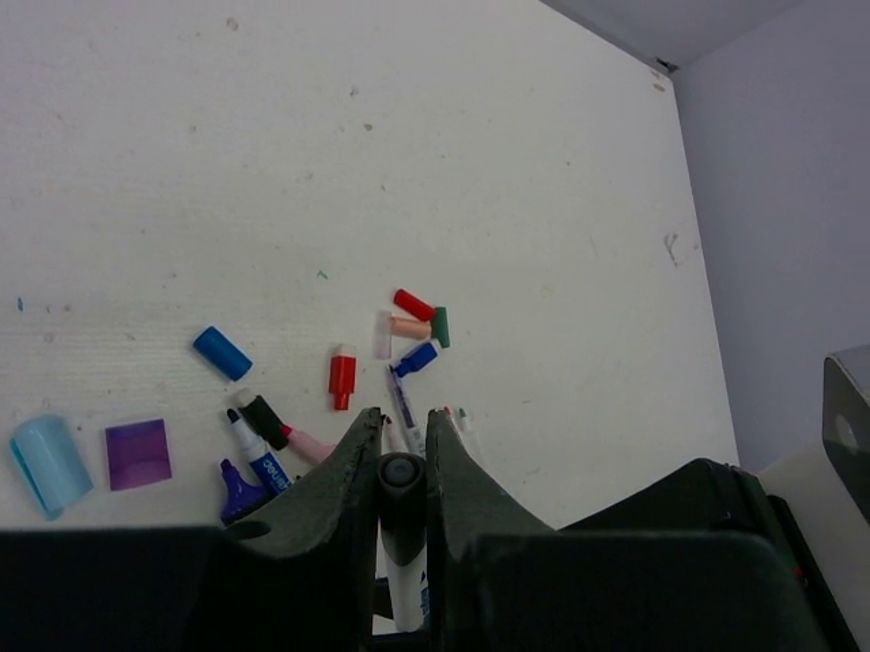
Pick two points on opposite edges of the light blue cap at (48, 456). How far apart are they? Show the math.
Physical size ≈ 4.1 cm
Endpoints: (30, 419), (72, 504)
Apparent size = √((72 − 30)² + (504 − 419)²) = 95 px
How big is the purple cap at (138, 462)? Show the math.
Physical size ≈ 3.0 cm
Endpoints: (133, 424), (142, 486)
Apparent size = √((142 − 133)² + (486 − 424)²) = 63 px
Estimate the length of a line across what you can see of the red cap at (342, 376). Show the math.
Physical size ≈ 4.2 cm
Endpoints: (339, 409), (345, 345)
Apparent size = √((345 − 339)² + (409 − 345)²) = 64 px
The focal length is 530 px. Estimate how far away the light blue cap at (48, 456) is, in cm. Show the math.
Distance from the camera = focal length × physical size ÷ apparent size = 530 × 4.1 ÷ 95 = 22.9 cm
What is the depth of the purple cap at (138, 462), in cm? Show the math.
Distance from the camera = focal length × physical size ÷ apparent size = 530 × 3.0 ÷ 63 = 25.2 cm
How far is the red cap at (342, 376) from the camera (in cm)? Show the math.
Distance from the camera = focal length × physical size ÷ apparent size = 530 × 4.2 ÷ 64 = 34.8 cm
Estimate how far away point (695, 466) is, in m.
0.151
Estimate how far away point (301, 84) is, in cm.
36.3
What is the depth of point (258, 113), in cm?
33.9
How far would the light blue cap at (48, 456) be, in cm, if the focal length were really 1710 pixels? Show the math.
Distance from the camera = focal length × physical size ÷ apparent size = 1710 × 4.1 ÷ 95 = 73.8 cm
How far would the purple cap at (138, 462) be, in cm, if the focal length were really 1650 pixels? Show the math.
Distance from the camera = focal length × physical size ÷ apparent size = 1650 × 3.0 ÷ 63 = 78.6 cm
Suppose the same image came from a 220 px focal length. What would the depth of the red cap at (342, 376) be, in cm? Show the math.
Distance from the camera = focal length × physical size ÷ apparent size = 220 × 4.2 ÷ 64 = 14.4 cm
